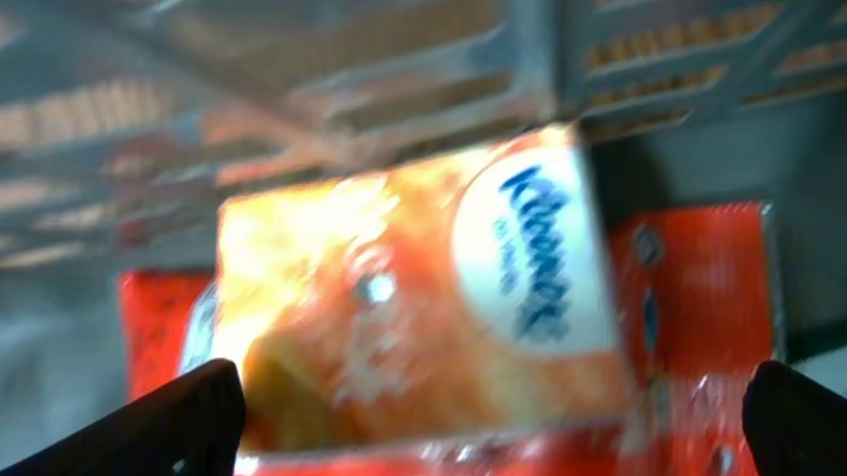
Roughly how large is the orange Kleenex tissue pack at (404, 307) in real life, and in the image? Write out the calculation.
Real size ~ 7.2 cm
Endpoints: (211, 348), (606, 266)
Size in pixels = sqrt((606 - 211)**2 + (348 - 266)**2) = 403 px
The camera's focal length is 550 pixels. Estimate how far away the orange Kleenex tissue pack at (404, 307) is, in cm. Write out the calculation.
Distance from the camera = focal length * real size / size in pixels = 550 * 7.2 / 403 = 9.8 cm
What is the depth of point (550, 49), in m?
0.07
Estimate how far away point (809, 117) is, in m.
0.13
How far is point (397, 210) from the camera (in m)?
0.10
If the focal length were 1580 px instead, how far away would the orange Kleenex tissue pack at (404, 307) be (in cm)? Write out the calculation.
Distance from the camera = focal length * real size / size in pixels = 1580 * 7.2 / 403 = 28.2 cm
